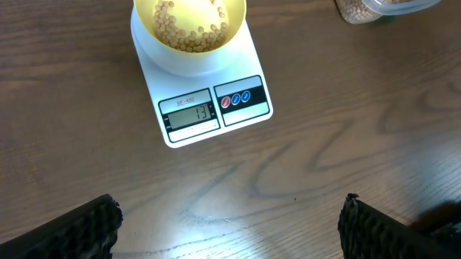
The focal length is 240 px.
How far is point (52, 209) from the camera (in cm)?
27.7
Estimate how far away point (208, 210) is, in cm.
31.3
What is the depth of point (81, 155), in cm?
28.9
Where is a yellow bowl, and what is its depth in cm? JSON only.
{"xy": [189, 20], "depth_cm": 28.8}
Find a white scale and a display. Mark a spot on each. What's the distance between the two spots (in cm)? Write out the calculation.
White scale: at (209, 103), depth ~ 30.7 cm
Display: at (183, 118), depth ~ 30.0 cm
Difference across the image ~ 3.8 cm
Depth difference = 30.7 - 30.0 = 0.7 cm
Distance = sqrt(difference across the image**2 + depth difference**2) = sqrt(3.8**2 + 0.7**2) = 3.9 cm
